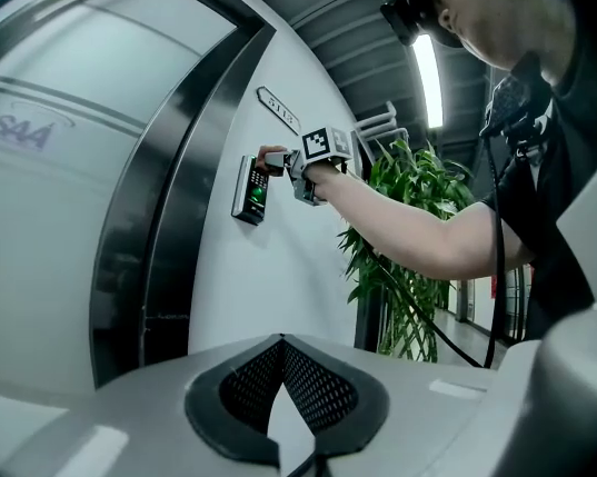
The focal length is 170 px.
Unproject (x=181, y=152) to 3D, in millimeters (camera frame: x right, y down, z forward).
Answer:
(-232, -180, 279)

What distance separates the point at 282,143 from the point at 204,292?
1.926ft

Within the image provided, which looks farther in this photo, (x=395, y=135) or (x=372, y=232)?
(x=395, y=135)

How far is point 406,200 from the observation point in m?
0.595

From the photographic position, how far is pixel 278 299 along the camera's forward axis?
480mm

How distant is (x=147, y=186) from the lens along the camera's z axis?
257mm

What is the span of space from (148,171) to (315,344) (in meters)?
0.412

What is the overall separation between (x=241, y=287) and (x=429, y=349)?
33.05 inches

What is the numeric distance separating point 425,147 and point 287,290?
3391mm

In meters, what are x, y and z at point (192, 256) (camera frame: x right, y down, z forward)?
(-0.195, 0.030, 0.274)

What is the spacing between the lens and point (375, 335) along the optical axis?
4.261 ft

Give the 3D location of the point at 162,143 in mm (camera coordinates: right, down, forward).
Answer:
(-296, -221, 286)

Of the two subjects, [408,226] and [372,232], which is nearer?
[408,226]

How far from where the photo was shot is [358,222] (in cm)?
31.7

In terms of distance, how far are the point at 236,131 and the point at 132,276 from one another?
0.461 metres

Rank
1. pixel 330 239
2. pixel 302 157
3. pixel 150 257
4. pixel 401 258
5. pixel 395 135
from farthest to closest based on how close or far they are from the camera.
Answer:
pixel 395 135
pixel 330 239
pixel 302 157
pixel 401 258
pixel 150 257

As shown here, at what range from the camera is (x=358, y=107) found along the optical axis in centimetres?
200.3

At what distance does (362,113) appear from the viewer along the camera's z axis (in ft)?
6.809

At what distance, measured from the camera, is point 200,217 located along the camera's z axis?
11.69 inches

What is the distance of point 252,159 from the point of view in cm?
43.7

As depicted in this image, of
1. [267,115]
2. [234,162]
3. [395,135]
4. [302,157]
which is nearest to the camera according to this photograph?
[302,157]

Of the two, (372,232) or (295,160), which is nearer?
(372,232)

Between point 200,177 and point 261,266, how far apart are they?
0.887ft
